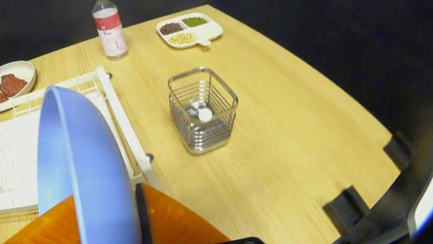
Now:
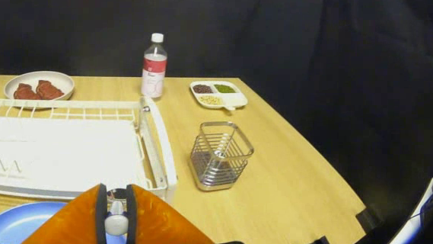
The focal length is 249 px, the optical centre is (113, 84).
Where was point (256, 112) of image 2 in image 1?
[237, 38]
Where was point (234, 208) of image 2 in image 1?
[237, 168]
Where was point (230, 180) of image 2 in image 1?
[224, 134]
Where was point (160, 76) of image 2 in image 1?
[118, 31]
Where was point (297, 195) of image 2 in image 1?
[308, 135]
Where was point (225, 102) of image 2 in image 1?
[198, 37]
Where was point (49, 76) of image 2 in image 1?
[9, 69]
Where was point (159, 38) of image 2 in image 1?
out of view
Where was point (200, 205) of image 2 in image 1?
[197, 173]
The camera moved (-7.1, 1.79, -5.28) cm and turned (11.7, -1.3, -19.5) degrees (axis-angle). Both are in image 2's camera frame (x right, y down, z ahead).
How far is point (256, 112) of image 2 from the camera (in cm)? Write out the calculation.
Match in image 1: (237, 38)
Lens distortion: too large to triangulate
Depth: about 60.1 cm
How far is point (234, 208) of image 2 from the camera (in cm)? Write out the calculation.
Match in image 1: (237, 168)
Lens distortion: too large to triangulate
Depth: about 29.7 cm
